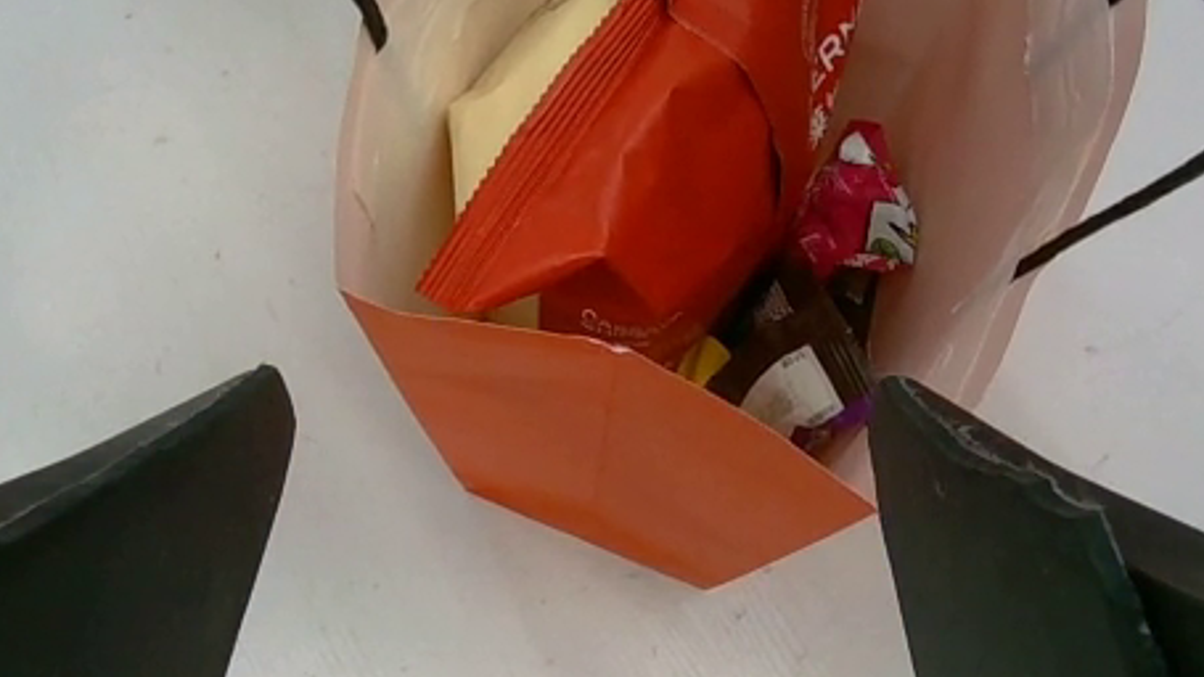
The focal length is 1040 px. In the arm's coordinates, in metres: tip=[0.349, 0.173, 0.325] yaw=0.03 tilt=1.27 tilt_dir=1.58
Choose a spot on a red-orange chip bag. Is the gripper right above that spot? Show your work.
Red-orange chip bag: pixel (676, 141)
Spot straight below the gripper: (558, 594)
Offset right in the image ≈ 0.023 m
Offset up in the image ≈ 0.082 m
Image right, in the arm's axes = (cos(yaw), sin(yaw)) = (cos(0.03), sin(0.03)) = (1.000, 0.030)
Image up, in the arm's axes = (-sin(yaw), cos(yaw)) = (-0.030, 1.000)
Move = offset right × image right + offset up × image up = 0.023 × (1.000, 0.030) + 0.082 × (-0.030, 1.000) = (0.021, 0.083) m
Goal = tip + move = (0.349, 0.173) + (0.021, 0.083) = (0.370, 0.256) m
Distance to move = √(0.021² + 0.083²) = 0.086 m
Lined up (within 0.02 m)? 0.086 ≥ 0.02, so no
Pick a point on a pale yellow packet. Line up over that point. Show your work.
Pale yellow packet: pixel (549, 80)
Spot straight below the gripper: (558, 594)
Offset right in the image ≈ -0.007 m
Offset up in the image ≈ 0.099 m
Image right, in the arm's axes = (cos(yaw), sin(yaw)) = (cos(0.03), sin(0.03)) = (1.000, 0.030)
Image up, in the arm's axes = (-sin(yaw), cos(yaw)) = (-0.030, 1.000)
Move = offset right × image right + offset up × image up = -0.007 × (1.000, 0.030) + 0.099 × (-0.030, 1.000) = (-0.010, 0.099) m
Goal = tip + move = (0.349, 0.173) + (-0.010, 0.099) = (0.339, 0.272) m
Distance to move = √((-0.010)² + 0.099²) = 0.100 m
Lined up to begin with (within 0.02 m)? 0.100 ≥ 0.02, so no
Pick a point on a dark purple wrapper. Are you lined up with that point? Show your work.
Dark purple wrapper: pixel (795, 368)
Spot straight below the gripper: (558, 594)
Offset right in the image ≈ 0.068 m
Offset up in the image ≈ 0.051 m
Image right, in the arm's axes = (cos(yaw), sin(yaw)) = (cos(0.03), sin(0.03)) = (1.000, 0.030)
Image up, in the arm's axes = (-sin(yaw), cos(yaw)) = (-0.030, 1.000)
Move = offset right × image right + offset up × image up = 0.068 × (1.000, 0.030) + 0.051 × (-0.030, 1.000) = (0.066, 0.053) m
Goal = tip + move = (0.349, 0.173) + (0.066, 0.053) = (0.415, 0.226) m
Distance to move = √(0.066² + 0.053²) = 0.085 m
Lined up (within 0.02 m)? 0.085 ≥ 0.02, so no
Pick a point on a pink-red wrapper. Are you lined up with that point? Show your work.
Pink-red wrapper: pixel (858, 207)
Spot straight below the gripper: (558, 594)
Offset right in the image ≈ 0.095 m
Offset up in the image ≈ 0.113 m
Image right, in the arm's axes = (cos(yaw), sin(yaw)) = (cos(0.03), sin(0.03)) = (1.000, 0.030)
Image up, in the arm's axes = (-sin(yaw), cos(yaw)) = (-0.030, 1.000)
Move = offset right × image right + offset up × image up = 0.095 × (1.000, 0.030) + 0.113 × (-0.030, 1.000) = (0.092, 0.116) m
Goal = tip + move = (0.349, 0.173) + (0.092, 0.116) = (0.441, 0.289) m
Distance to move = √(0.092² + 0.116²) = 0.148 m
Lined up (within 0.02 m)? 0.148 ≥ 0.02, so no
